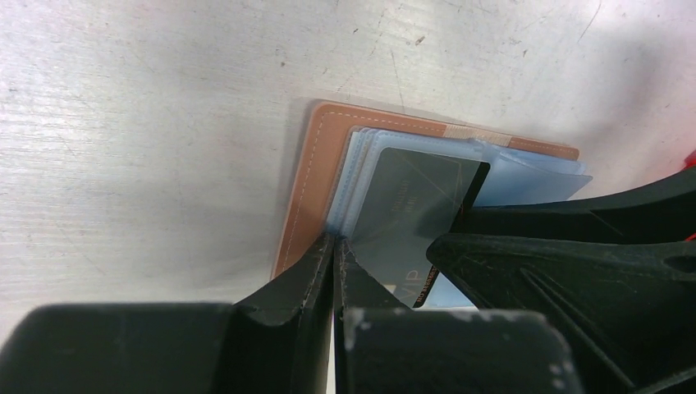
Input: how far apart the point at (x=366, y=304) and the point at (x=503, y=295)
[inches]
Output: 3.5 inches
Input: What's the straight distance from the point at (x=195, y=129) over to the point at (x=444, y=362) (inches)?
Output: 4.3 inches
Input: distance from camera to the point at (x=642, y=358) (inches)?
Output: 4.7 inches
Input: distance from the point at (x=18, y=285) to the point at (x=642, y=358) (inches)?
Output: 8.3 inches
